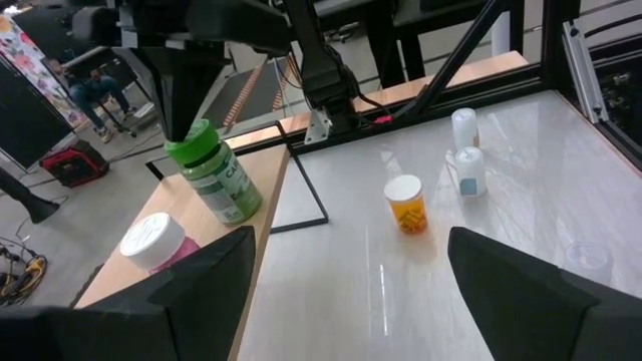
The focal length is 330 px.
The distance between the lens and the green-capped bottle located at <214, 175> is twenty-nine centimetres.
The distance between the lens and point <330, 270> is forty-two centimetres.
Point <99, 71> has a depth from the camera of three hundred seventy-one centimetres.
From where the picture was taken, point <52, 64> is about three hundred thirty-six centimetres away.
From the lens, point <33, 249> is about two hundred seventy-three centimetres away.
